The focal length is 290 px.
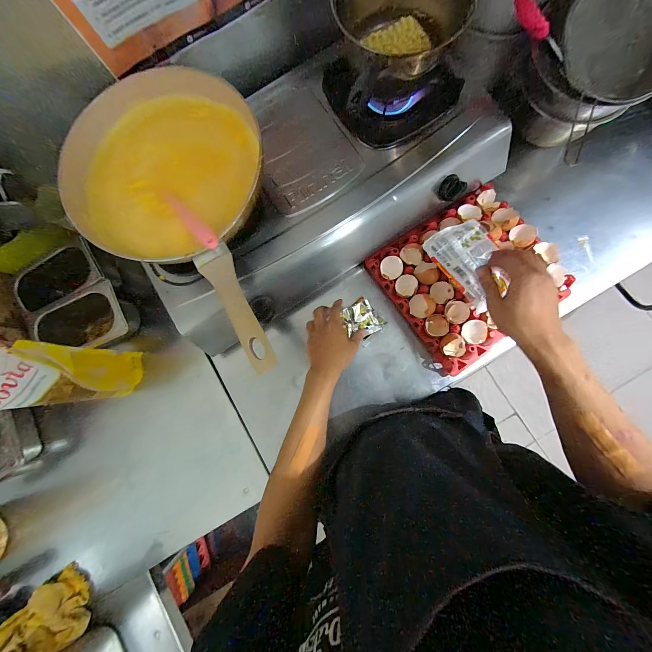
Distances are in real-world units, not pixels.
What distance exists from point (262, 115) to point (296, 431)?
573mm

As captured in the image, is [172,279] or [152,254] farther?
[172,279]

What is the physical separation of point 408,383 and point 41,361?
58.9cm

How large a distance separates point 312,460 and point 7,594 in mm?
710

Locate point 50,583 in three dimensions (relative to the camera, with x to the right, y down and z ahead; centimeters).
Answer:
(-52.3, 48.9, 54.2)

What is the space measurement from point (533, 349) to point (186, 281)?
21.66 inches

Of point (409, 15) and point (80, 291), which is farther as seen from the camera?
point (80, 291)

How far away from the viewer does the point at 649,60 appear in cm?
45.9

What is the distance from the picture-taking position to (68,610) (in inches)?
20.81

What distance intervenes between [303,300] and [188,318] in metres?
0.215

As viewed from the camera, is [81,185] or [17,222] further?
[17,222]

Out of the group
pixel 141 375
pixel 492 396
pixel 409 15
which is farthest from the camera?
pixel 492 396

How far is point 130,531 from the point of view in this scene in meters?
0.603

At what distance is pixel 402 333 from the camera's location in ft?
1.890

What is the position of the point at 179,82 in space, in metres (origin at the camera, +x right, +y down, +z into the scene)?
(-0.221, -0.368, 0.433)

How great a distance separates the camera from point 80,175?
417 mm

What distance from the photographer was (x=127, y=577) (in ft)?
1.863

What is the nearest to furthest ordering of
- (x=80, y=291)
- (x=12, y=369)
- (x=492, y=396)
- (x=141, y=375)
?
(x=12, y=369) → (x=80, y=291) → (x=141, y=375) → (x=492, y=396)

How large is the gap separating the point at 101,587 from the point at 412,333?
0.794 meters

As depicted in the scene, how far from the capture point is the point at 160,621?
55.4cm

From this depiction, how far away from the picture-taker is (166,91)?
1.438 ft

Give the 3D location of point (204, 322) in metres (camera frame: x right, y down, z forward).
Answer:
(-0.228, -0.006, 0.538)

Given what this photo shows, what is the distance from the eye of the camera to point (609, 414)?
31.8cm
